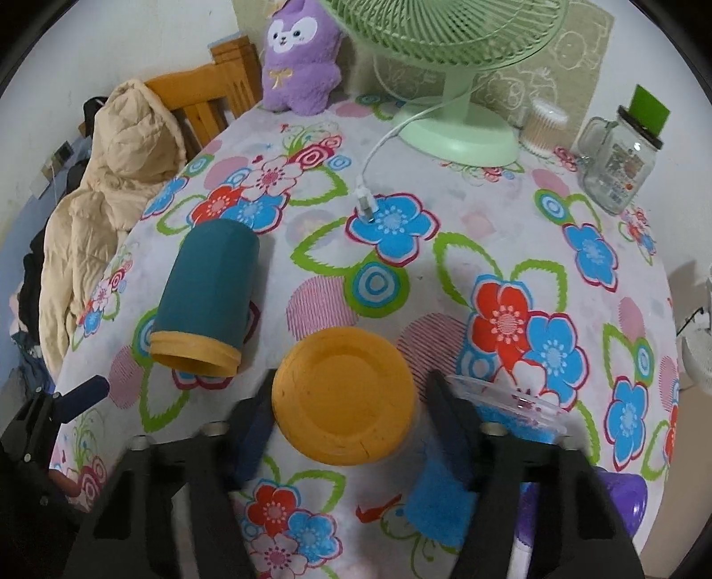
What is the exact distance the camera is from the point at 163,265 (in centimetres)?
23.4

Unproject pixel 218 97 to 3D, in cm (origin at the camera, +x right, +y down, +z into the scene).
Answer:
(-27.9, -42.8, 39.4)

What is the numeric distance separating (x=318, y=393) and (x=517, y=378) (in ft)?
0.484

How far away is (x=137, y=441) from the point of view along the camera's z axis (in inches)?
2.38

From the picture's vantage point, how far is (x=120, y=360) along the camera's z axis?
191 mm

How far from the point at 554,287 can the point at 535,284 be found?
2.1 centimetres

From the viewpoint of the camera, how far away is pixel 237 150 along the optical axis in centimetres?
31.1

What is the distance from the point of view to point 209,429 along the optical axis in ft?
0.243

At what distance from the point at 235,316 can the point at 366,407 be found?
0.113 meters

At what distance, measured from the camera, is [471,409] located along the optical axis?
0.084m

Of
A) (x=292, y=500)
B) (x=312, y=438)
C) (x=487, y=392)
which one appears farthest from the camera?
(x=487, y=392)

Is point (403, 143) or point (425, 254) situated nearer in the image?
point (425, 254)

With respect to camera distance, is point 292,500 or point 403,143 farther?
point 403,143

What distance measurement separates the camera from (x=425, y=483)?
114mm

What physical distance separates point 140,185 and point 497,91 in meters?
0.763

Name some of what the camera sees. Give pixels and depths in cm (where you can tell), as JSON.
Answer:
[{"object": "blue cup", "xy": [438, 503], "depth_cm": 10.0}, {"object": "purple cup", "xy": [623, 495]}, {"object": "orange cup", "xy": [345, 394], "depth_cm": 9.5}]

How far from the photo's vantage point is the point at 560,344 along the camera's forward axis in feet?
0.561

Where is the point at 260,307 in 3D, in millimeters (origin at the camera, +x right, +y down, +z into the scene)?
(-71, 2, 203)
